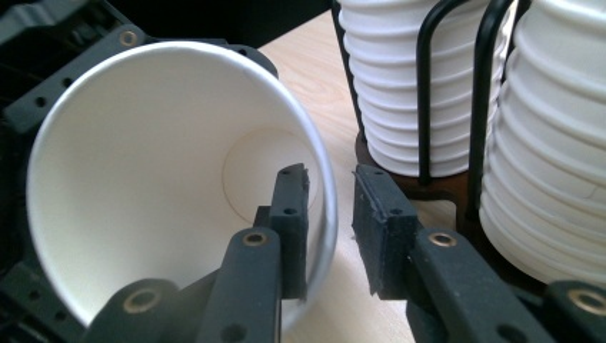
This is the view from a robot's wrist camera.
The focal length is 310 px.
Let me know the depth of the point at (333, 327).
A) 8.9 cm B) 17.0 cm

B

Depth of the point at (555, 206) from the viewer?
A) 20.5 cm B) 64.4 cm C) 36.3 cm D) 11.6 cm

D

Depth to the point at (479, 220), please.
A) 17.4 cm B) 27.3 cm

A

